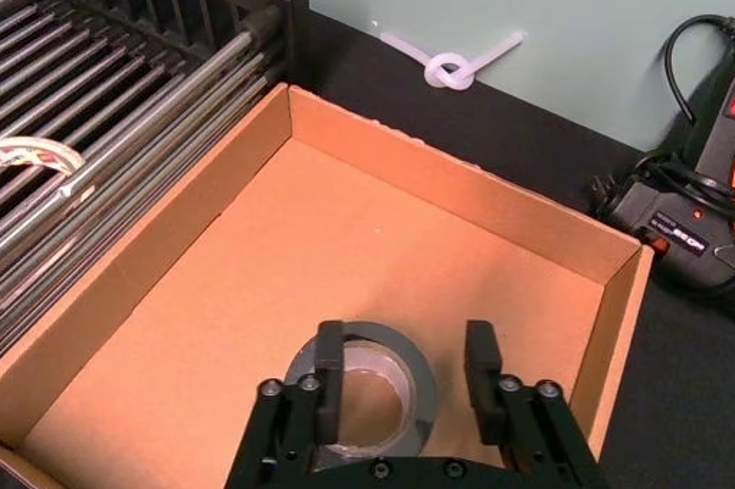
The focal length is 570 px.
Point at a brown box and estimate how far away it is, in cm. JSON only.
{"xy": [317, 215], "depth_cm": 29.5}
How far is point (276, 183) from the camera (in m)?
0.307
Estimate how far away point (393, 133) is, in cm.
28.4
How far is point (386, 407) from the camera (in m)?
0.236
